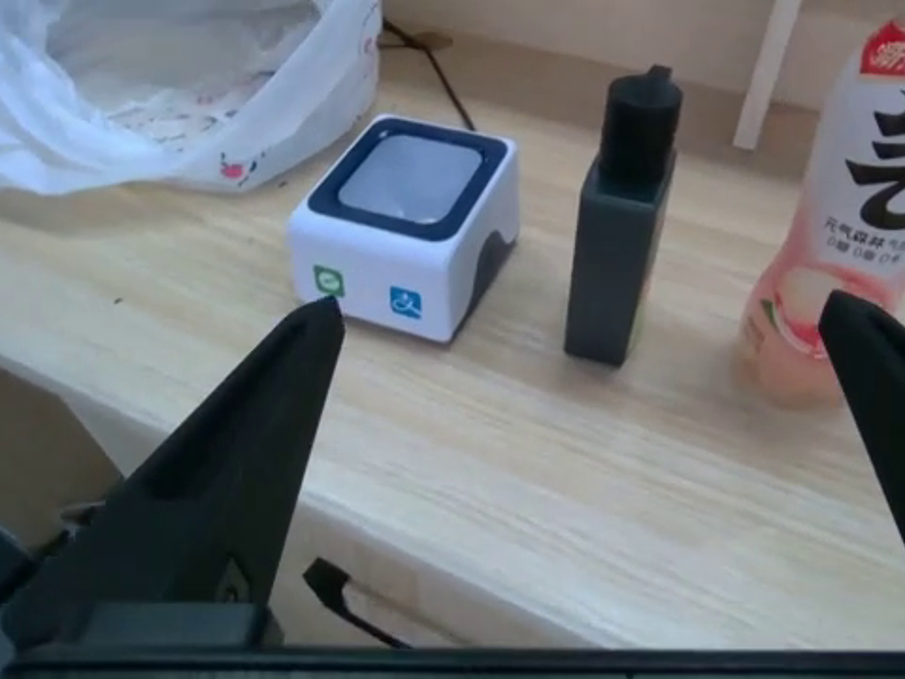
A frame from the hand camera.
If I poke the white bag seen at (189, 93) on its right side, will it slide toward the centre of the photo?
no

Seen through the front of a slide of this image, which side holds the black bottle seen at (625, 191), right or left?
right

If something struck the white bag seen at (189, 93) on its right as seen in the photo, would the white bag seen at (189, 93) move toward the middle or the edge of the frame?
the edge

